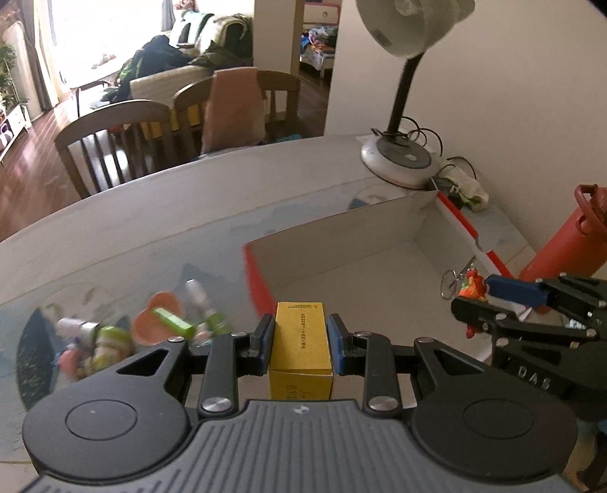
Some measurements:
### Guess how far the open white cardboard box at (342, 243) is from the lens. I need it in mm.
347 millimetres

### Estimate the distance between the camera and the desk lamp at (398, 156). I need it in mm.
529 millimetres

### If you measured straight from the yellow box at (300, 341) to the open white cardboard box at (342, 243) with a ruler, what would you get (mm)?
237 millimetres

